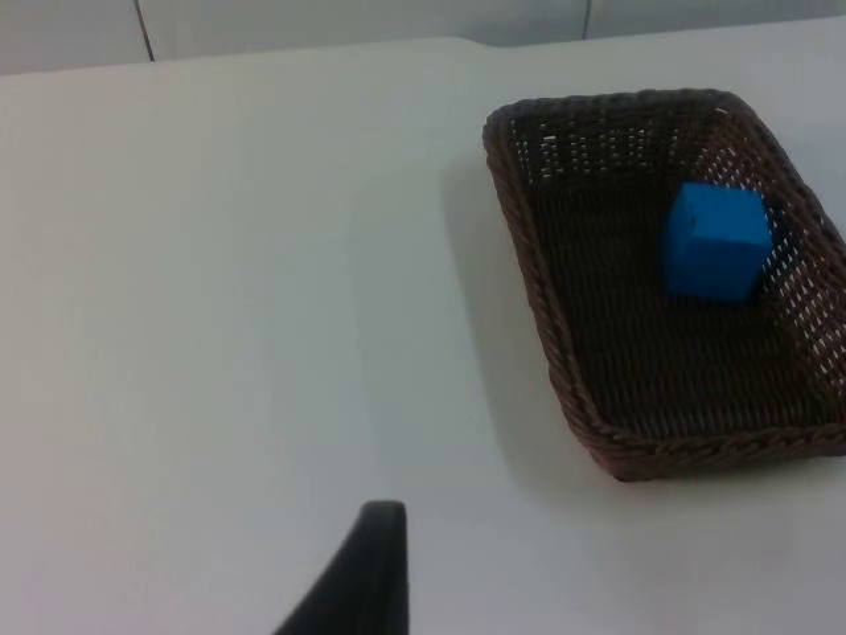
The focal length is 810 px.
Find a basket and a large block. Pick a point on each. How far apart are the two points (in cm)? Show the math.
Basket: pixel (529, 283), depth ≈ 45.6 cm
Large block: pixel (714, 241), depth ≈ 48.5 cm
Difference across the image ≈ 11.6 cm
Depth difference = 48.5 - 45.6 = 2.9 cm
Straight-line distance = sqrt(difference across the image^2 + depth difference^2) = sqrt(11.6^2 + 2.9^2) = 12.0 cm
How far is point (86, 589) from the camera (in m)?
0.41
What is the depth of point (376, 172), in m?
0.62
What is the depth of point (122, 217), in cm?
58.4
